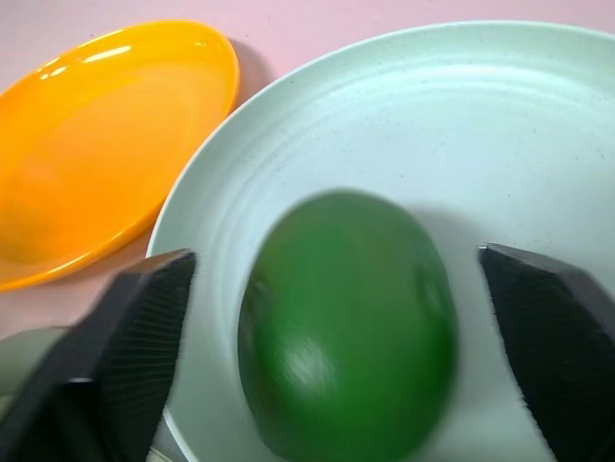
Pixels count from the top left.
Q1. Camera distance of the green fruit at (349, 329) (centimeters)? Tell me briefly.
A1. The green fruit at (349, 329) sits about 8.8 cm away.

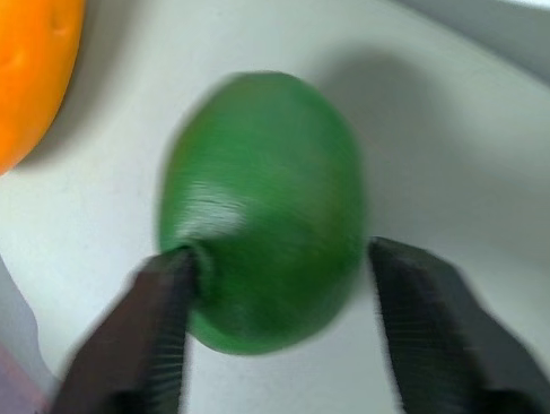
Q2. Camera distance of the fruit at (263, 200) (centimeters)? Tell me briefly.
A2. The fruit at (263, 200) sits about 8.7 cm away.

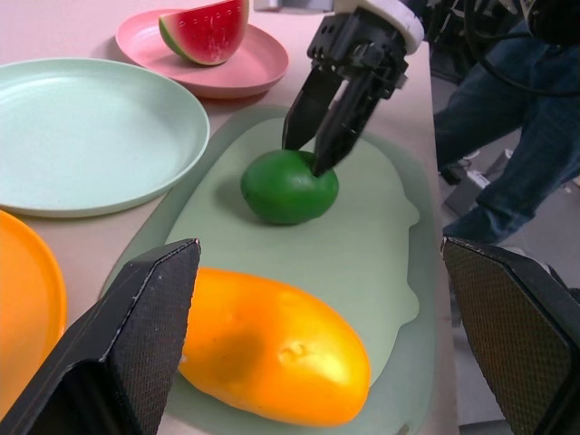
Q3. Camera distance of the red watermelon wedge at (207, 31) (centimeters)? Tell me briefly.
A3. The red watermelon wedge at (207, 31) sits about 33.8 cm away.

